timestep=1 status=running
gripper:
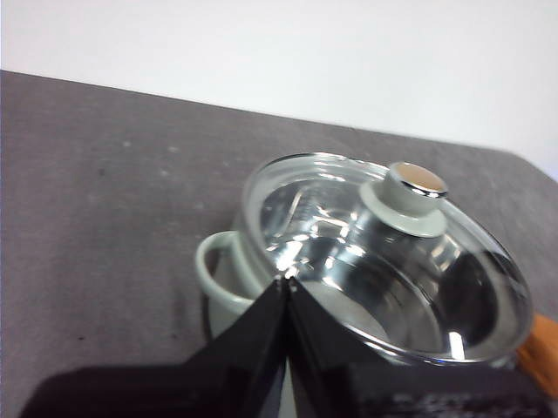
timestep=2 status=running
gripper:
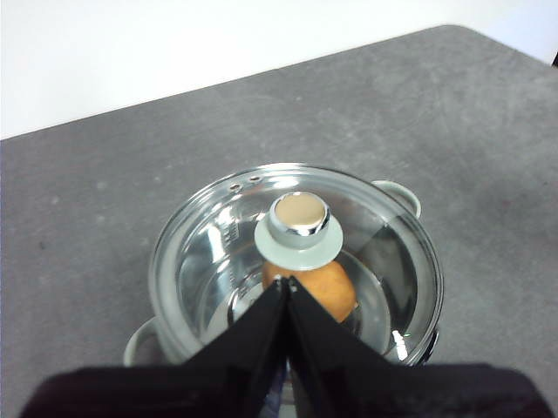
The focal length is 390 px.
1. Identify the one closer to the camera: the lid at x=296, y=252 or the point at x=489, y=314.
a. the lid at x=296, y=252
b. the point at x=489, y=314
a. the lid at x=296, y=252
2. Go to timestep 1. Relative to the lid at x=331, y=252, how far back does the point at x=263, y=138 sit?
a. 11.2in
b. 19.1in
a. 11.2in
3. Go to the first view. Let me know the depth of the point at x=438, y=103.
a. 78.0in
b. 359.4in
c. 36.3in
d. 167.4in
c. 36.3in
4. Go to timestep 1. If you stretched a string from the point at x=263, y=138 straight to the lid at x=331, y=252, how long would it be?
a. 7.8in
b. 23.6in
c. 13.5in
c. 13.5in
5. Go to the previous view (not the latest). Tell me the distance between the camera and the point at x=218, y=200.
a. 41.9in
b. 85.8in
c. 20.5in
c. 20.5in
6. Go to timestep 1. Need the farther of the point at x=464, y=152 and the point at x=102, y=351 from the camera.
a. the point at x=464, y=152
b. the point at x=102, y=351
a. the point at x=464, y=152
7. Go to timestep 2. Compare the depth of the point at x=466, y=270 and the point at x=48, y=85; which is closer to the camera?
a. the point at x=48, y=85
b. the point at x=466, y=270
b. the point at x=466, y=270
